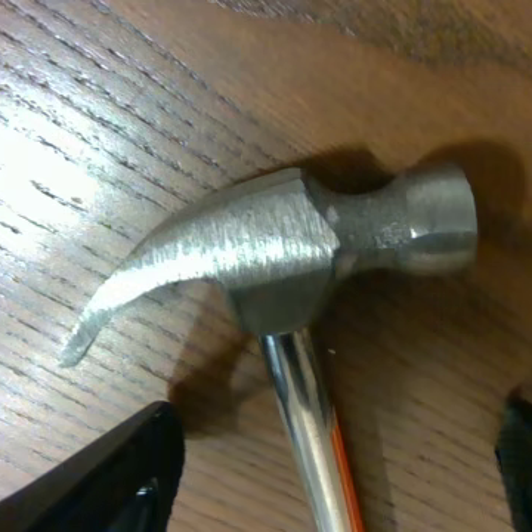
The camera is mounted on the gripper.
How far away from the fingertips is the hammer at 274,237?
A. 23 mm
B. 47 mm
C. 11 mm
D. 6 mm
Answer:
B
